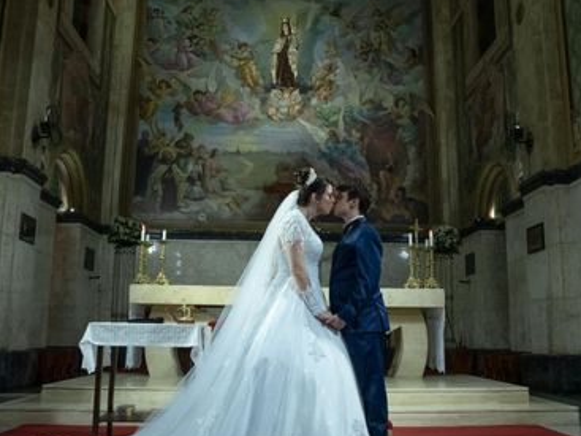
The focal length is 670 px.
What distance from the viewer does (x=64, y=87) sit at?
1282cm

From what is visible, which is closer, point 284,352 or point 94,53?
point 284,352

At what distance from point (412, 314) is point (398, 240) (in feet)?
22.0

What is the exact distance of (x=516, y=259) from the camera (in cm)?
1167

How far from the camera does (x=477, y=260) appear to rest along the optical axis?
46.0ft

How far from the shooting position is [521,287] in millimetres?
11351

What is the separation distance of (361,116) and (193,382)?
1274cm

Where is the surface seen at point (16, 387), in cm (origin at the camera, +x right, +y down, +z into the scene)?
(-403, 250, 1012)

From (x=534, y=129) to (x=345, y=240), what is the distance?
759 cm

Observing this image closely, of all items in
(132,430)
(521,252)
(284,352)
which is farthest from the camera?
(521,252)

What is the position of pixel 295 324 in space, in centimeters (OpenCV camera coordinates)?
(3, 65, 410)

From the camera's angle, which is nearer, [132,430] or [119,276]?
[132,430]

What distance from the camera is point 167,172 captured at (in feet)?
52.1

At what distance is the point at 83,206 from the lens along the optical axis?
1407 cm

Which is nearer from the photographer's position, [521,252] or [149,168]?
[521,252]

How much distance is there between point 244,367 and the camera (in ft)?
13.1

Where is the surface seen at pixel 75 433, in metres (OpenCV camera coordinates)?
(-1.86, 1.86, 5.91)

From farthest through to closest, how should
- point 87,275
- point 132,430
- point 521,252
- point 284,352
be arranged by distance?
point 87,275
point 521,252
point 132,430
point 284,352

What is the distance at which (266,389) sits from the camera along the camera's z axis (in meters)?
3.91

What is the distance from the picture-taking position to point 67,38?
42.2 ft

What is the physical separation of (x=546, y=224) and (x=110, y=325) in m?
7.28

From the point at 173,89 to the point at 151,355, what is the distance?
952 centimetres

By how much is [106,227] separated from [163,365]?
747cm
